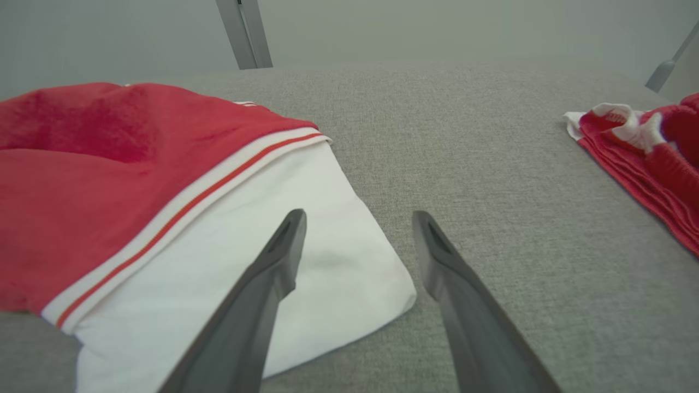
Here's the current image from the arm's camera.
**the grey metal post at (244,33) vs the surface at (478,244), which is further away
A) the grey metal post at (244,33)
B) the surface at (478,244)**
A

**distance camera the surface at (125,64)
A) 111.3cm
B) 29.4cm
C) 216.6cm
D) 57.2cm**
D

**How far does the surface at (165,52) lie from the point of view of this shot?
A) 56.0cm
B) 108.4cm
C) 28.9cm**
A

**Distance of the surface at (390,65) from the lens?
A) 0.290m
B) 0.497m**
A

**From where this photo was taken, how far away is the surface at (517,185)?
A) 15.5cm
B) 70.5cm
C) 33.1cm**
A

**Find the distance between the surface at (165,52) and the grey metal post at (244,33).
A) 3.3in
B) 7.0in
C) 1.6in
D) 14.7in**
B

